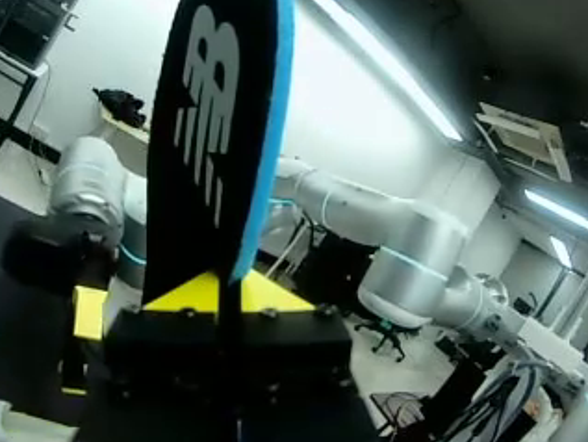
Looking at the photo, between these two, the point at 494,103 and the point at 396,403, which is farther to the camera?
the point at 494,103

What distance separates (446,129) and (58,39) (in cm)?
440.9

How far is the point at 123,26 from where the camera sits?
268.1 centimetres

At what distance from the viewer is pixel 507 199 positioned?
18.702 feet

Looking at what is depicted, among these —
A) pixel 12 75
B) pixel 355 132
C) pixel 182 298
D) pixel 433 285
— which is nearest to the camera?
pixel 182 298

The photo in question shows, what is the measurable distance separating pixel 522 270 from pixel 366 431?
720.1 cm

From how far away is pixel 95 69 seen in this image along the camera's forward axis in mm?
2741

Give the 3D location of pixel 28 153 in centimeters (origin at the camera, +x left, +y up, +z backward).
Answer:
(229.2, 49.4, -280.5)

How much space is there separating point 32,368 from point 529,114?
4.793 metres

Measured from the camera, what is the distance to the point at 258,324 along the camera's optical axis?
0.088m

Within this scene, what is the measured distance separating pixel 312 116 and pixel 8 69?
2.927m

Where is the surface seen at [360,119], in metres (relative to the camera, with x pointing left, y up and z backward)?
(-0.748, 1.074, -4.144)

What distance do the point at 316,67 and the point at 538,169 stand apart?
328.5 cm

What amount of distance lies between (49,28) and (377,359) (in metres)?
4.191

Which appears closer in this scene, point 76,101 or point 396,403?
point 396,403

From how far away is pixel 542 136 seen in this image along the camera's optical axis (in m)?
3.499

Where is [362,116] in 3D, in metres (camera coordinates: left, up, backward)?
(-0.772, 1.115, -4.144)

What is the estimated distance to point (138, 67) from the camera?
288.9 centimetres

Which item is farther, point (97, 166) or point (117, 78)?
point (117, 78)

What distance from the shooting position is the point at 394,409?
1.249 m

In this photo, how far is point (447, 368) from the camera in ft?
16.642

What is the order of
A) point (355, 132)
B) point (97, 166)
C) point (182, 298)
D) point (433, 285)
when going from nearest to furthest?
1. point (182, 298)
2. point (97, 166)
3. point (433, 285)
4. point (355, 132)

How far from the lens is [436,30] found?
3.795m
